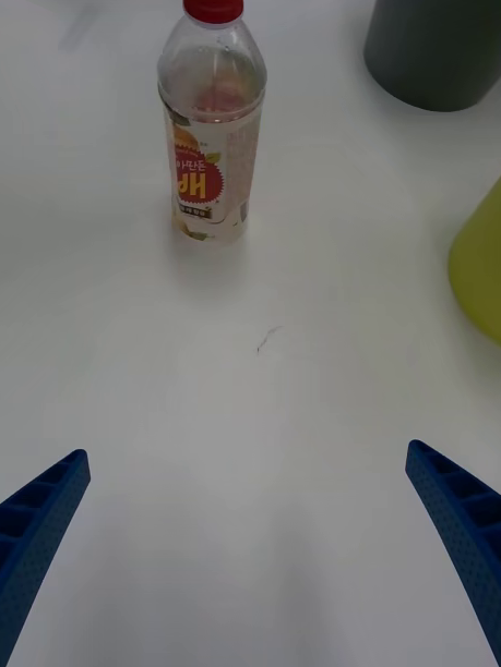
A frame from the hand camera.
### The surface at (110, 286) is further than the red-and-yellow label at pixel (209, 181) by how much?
It's 4.8 cm deeper.

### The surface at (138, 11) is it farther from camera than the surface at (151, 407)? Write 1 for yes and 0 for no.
1

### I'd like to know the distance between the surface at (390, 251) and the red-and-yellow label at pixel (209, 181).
Somewhere around 18.8 cm.

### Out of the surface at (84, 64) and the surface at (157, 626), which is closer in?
The surface at (157, 626) is closest.

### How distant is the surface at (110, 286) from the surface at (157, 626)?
Just about 25.0 cm.

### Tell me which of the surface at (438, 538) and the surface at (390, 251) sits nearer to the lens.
The closer one is the surface at (438, 538).

